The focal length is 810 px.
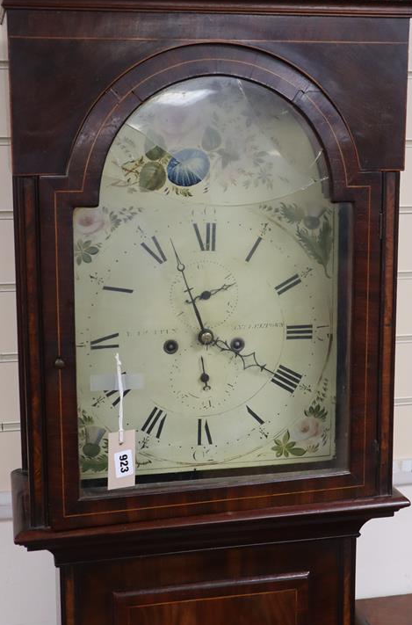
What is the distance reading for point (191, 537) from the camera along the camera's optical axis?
1147 millimetres

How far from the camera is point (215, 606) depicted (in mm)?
1201

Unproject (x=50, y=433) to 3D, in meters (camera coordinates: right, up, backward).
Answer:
(-0.21, -0.16, -1.07)

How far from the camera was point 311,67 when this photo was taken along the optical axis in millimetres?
1089

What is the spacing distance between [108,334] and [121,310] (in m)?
0.04

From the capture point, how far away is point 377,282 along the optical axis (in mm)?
1151

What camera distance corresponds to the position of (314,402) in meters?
1.19

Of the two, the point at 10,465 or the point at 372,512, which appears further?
the point at 10,465

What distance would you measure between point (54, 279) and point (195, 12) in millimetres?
392

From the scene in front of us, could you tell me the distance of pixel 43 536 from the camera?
108cm

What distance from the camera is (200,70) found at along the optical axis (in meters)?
1.06

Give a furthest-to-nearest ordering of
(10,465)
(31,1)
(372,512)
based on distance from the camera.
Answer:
(10,465), (372,512), (31,1)

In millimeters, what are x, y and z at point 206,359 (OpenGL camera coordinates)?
(1, -66, -1146)

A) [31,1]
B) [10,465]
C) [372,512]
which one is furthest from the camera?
[10,465]

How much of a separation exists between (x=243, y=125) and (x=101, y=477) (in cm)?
52

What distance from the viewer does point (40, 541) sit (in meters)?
1.08

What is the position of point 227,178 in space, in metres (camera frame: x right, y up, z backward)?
(0.03, 0.19, -1.12)

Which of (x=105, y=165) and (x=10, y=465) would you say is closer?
(x=105, y=165)

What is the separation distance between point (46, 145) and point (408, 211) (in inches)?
32.3

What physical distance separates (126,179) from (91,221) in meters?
0.07

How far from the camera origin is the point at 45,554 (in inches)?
59.8

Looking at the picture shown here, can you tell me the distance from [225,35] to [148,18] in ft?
0.33
